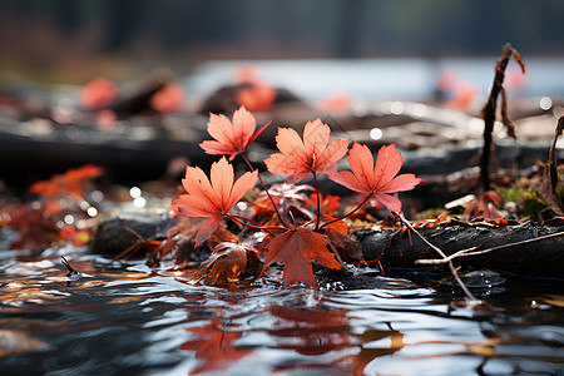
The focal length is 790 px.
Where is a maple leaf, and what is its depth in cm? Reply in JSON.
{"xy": [376, 174], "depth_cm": 47.5}
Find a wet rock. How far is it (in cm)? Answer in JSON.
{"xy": [120, 237], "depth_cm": 64.2}
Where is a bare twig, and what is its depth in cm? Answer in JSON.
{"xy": [493, 108], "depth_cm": 57.3}
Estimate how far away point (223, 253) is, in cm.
50.2
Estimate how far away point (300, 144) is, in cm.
47.6
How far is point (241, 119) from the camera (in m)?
0.49
